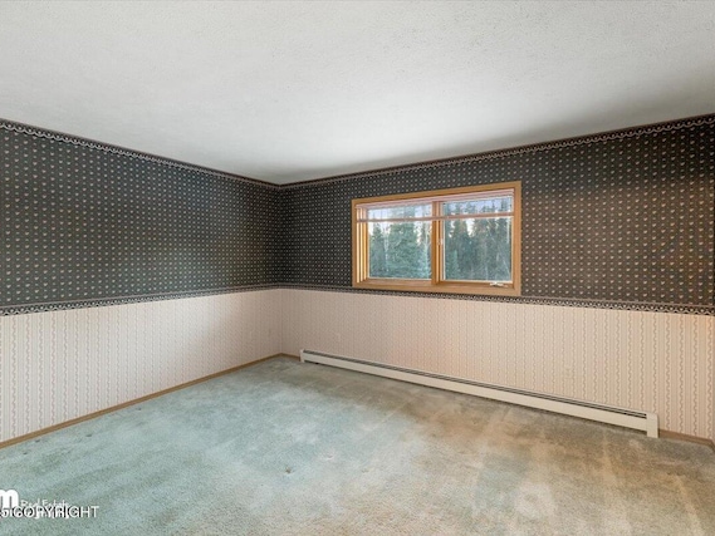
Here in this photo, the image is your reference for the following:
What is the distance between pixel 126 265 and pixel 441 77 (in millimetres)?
3188

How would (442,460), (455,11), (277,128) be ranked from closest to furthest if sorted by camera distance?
(455,11), (442,460), (277,128)

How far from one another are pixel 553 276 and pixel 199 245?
11.9 ft

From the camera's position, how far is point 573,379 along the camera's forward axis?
3070 millimetres

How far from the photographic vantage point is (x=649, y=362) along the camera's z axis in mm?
2772

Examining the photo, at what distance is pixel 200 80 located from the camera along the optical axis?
2.08 m

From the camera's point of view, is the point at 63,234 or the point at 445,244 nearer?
the point at 63,234

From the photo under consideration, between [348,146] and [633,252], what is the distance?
253 centimetres

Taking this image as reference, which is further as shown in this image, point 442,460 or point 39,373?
point 39,373

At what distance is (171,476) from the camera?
226 centimetres

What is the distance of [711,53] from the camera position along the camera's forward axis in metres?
1.75

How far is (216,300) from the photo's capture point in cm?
426

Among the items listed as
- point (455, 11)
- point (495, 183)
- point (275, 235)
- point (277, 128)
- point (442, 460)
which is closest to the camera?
point (455, 11)

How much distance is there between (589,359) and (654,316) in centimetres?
57

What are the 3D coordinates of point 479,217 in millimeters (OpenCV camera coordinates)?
(1221, -501, 3592)

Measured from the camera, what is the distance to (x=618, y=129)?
283 cm

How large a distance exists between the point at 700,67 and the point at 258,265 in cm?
438

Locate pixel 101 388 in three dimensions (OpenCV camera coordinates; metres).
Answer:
(-2.27, 1.07, 3.23)

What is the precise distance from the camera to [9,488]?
2183 millimetres

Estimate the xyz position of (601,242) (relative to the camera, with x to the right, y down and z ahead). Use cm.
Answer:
(202, -21, 296)

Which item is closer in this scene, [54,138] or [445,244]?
[54,138]

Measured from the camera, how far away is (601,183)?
2931mm

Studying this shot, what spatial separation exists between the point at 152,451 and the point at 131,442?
263 millimetres
